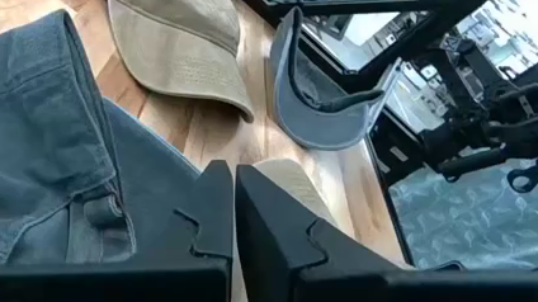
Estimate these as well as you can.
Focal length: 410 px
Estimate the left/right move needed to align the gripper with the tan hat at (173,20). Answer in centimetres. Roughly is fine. 5 to the left
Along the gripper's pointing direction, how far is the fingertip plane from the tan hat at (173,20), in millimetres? 332
